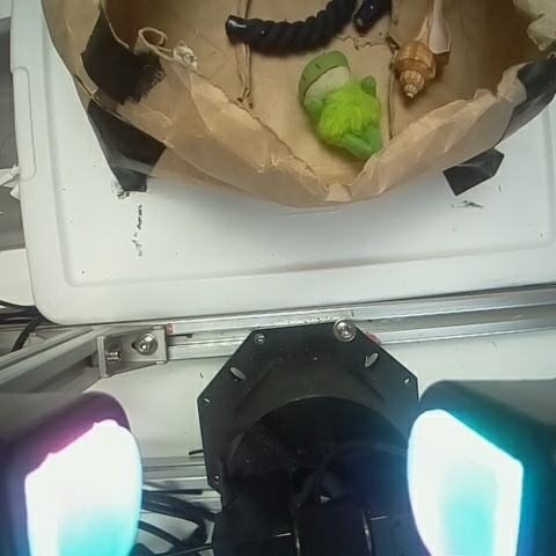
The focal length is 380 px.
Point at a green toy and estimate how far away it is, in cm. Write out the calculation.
Position in the image: (343, 107)
Edge pixels: (313, 121), (375, 91)
Span in the image = sqrt((375 - 313)^2 + (121 - 91)^2) = 69 px
True span: about 4.4 cm
Depth = focal length * true span / span in the image = 380 * 4.4 / 69 = 24.2 cm
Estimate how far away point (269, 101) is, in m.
0.266
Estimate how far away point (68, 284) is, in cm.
26.9
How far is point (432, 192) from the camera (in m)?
0.264
